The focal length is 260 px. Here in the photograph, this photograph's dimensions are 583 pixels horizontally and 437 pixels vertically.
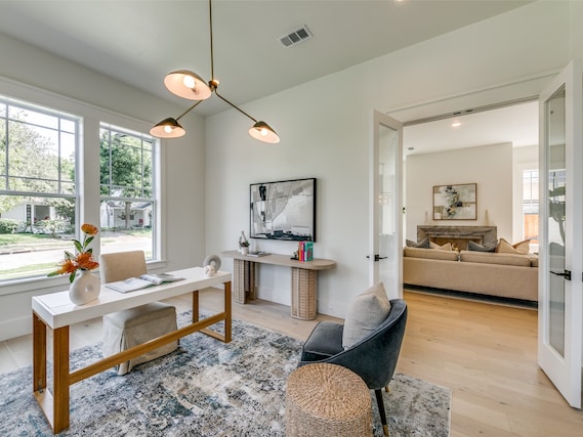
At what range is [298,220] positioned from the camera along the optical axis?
3820mm

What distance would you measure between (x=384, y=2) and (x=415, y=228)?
6302 millimetres

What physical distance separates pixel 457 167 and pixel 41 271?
8756 mm

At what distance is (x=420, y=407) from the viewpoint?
6.12ft

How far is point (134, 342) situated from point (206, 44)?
313 centimetres

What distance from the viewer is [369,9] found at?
2.46m

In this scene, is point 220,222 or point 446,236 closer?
point 220,222

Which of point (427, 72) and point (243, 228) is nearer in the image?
point (427, 72)

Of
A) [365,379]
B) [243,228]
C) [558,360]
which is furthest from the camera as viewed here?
[243,228]

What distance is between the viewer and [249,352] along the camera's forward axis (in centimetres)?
253

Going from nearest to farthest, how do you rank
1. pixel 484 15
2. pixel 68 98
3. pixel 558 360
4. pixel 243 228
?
pixel 558 360
pixel 484 15
pixel 68 98
pixel 243 228

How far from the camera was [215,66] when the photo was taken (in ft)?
10.8

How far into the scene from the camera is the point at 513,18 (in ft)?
8.21

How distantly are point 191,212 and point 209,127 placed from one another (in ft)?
5.45

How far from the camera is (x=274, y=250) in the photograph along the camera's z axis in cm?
416

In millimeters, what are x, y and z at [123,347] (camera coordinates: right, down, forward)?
(-1400, 1073, 2091)

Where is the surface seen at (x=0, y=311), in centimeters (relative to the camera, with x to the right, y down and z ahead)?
(-314, 101, 266)

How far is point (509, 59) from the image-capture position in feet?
8.36

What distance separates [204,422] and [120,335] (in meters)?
1.03

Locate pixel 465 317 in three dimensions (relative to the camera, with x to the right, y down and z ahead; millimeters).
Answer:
(2288, 1311, 3518)

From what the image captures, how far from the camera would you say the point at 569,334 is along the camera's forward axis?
1936 millimetres

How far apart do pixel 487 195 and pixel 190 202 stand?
23.4 ft
